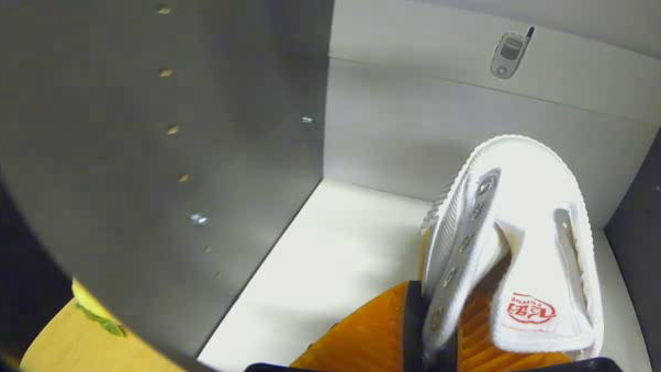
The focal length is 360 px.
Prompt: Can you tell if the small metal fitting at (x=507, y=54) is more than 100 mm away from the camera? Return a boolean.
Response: True

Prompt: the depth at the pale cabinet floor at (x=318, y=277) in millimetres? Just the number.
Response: 307

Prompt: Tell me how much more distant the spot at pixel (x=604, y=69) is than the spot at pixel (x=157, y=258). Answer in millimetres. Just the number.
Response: 54

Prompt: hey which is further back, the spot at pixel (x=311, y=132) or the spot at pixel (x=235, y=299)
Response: spot at pixel (x=311, y=132)

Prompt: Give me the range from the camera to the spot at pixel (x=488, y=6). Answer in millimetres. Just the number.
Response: 245

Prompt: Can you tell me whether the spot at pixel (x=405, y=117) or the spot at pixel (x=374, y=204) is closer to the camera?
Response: spot at pixel (x=405, y=117)

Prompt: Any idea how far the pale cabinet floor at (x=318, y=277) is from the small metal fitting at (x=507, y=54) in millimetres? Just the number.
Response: 278

